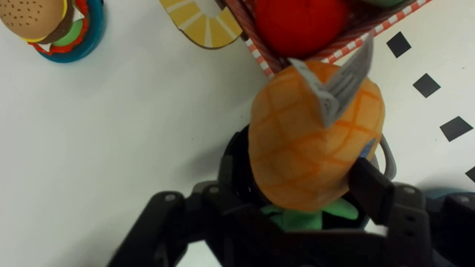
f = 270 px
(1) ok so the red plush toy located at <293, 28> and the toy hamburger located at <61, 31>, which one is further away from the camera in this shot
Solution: The toy hamburger.
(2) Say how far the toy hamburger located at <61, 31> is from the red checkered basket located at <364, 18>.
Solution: 291mm.
